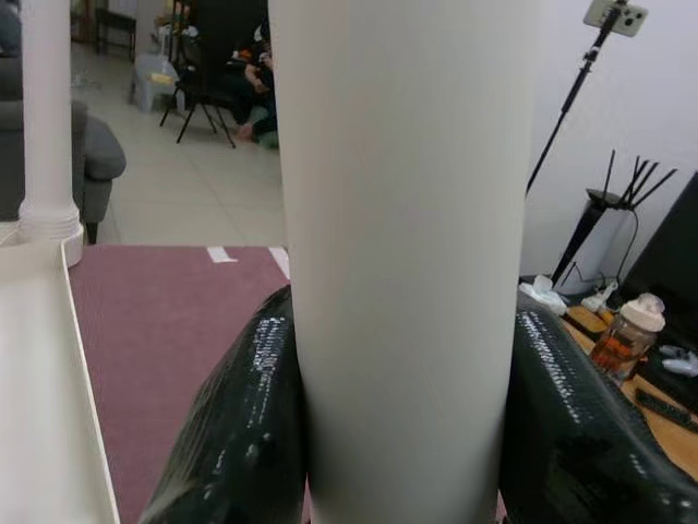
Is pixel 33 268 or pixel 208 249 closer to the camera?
pixel 33 268

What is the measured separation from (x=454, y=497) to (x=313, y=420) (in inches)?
0.92

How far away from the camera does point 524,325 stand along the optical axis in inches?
2.76

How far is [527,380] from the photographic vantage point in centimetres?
6.2

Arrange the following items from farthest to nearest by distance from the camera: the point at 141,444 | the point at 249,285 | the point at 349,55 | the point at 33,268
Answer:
1. the point at 249,285
2. the point at 33,268
3. the point at 141,444
4. the point at 349,55

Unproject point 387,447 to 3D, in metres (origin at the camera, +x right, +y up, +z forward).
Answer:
(0.005, -0.026, 0.062)

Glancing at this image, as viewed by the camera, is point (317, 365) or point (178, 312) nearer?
point (317, 365)

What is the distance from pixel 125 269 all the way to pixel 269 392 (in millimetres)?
524

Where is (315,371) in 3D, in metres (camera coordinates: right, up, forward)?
(-0.005, -0.016, 0.065)

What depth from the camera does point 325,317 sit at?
0.202ft

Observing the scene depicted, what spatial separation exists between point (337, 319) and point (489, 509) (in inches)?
1.61

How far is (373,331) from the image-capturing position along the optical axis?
0.192ft

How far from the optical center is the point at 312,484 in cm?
7.4

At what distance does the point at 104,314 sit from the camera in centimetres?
44.4

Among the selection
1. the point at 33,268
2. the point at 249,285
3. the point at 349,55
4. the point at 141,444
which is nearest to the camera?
the point at 349,55

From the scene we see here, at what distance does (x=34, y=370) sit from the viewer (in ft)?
1.21

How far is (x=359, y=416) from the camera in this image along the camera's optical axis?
62 millimetres

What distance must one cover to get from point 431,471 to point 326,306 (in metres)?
0.03

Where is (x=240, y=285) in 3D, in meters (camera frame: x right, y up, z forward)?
(-0.137, -0.029, 0.544)

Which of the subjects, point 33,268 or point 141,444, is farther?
point 33,268

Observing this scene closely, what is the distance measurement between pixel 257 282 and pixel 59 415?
0.26m

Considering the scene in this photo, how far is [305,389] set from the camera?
68mm
